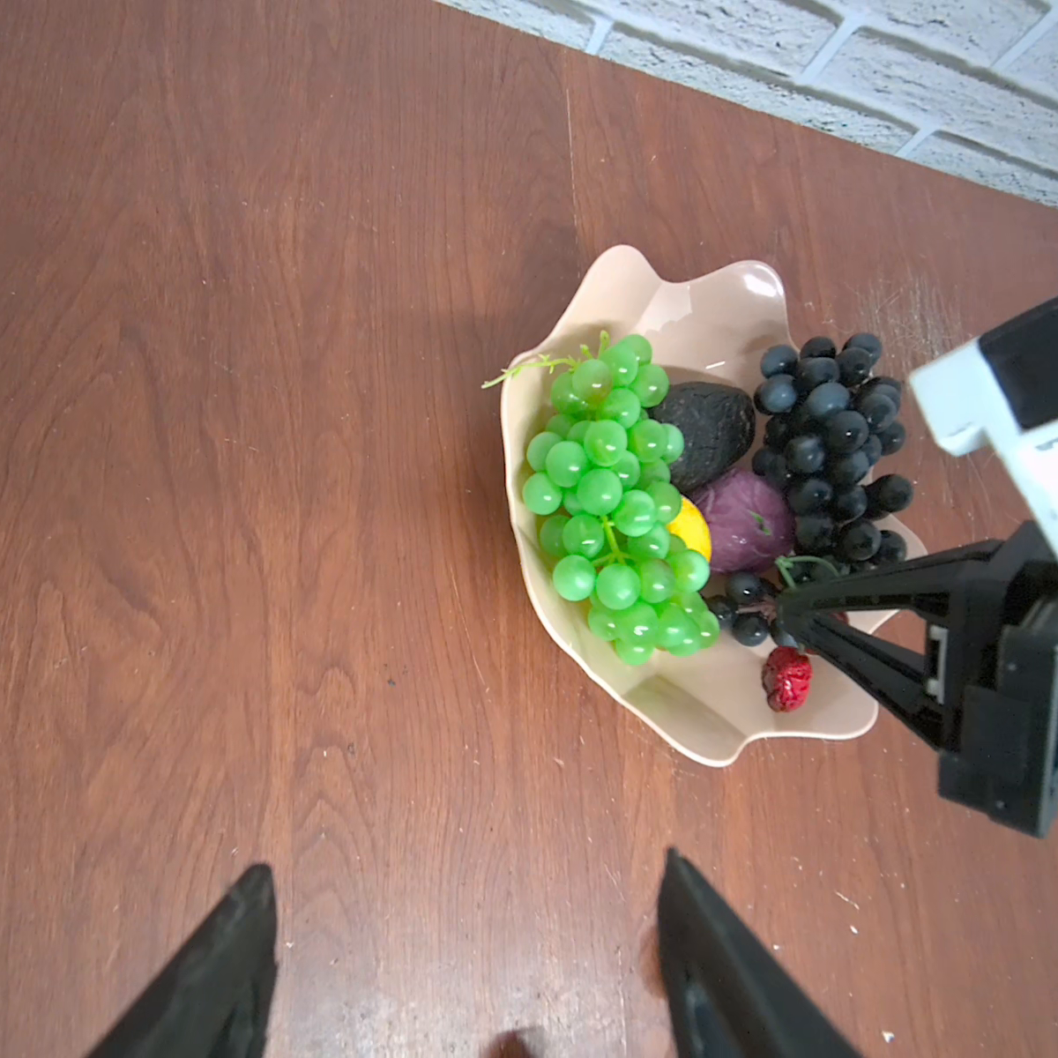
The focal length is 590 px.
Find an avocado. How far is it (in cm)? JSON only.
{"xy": [711, 409], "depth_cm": 30.5}
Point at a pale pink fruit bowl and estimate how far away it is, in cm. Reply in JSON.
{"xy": [711, 321], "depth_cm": 33.7}
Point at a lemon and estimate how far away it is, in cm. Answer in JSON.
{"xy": [689, 526], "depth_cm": 28.8}
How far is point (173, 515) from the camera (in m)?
0.272
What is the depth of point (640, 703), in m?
0.269
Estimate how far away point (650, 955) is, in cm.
29.9
